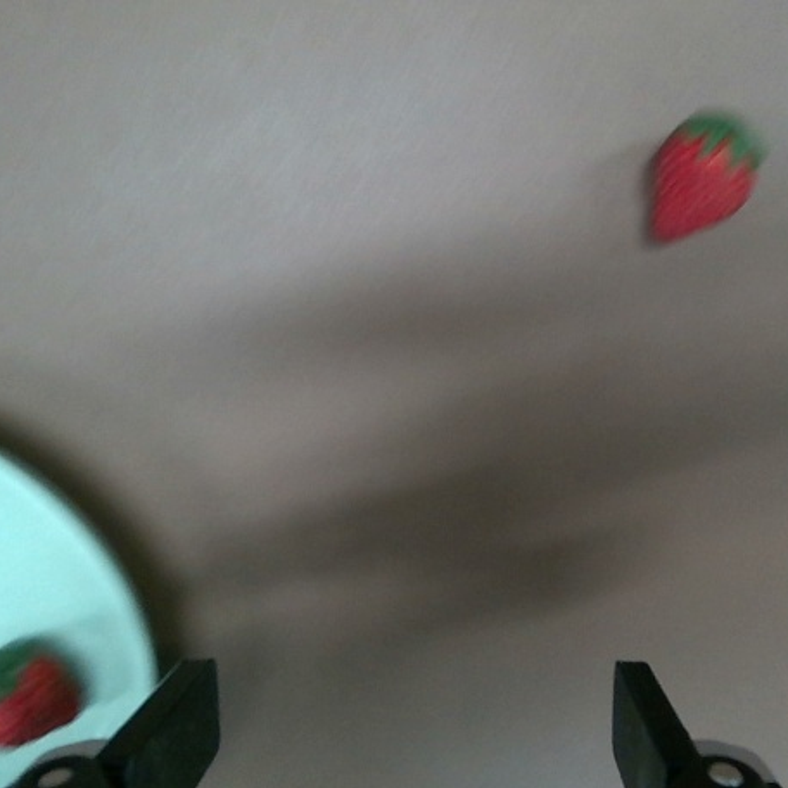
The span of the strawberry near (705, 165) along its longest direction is 4.3 centimetres.
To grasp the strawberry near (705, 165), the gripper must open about 3.1 centimetres.
